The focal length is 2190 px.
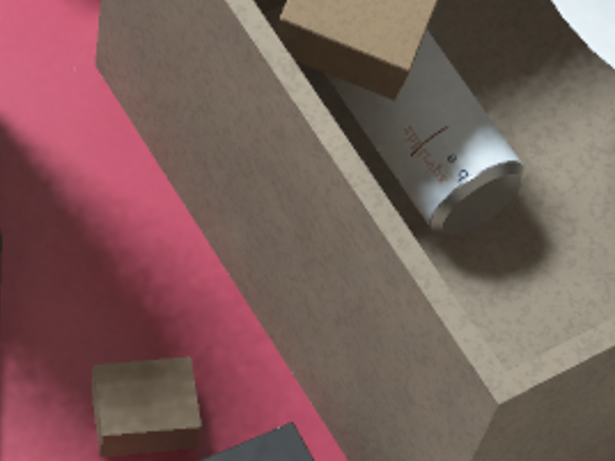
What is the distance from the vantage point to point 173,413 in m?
0.96

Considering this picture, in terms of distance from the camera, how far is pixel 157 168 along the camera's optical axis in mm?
1053

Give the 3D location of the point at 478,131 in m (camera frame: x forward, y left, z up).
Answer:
(1.023, -0.080, 0.046)

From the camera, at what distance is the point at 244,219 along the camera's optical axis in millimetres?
981

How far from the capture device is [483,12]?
3.688 ft

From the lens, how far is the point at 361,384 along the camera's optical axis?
3.072 ft

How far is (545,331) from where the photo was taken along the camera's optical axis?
1033mm

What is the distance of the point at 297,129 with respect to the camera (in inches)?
34.90

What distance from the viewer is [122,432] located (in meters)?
0.96

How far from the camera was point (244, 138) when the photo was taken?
94.2 cm

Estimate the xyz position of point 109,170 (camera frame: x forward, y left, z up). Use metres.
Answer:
(1.049, 0.095, 0.028)
